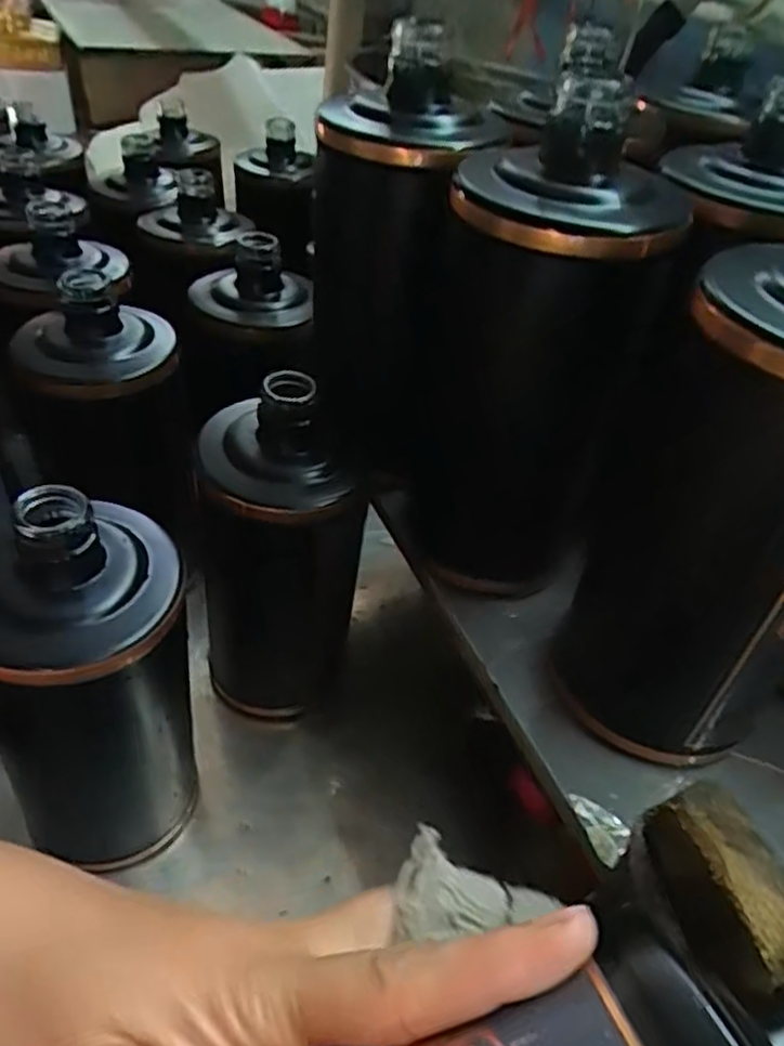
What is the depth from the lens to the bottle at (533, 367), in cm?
29.4
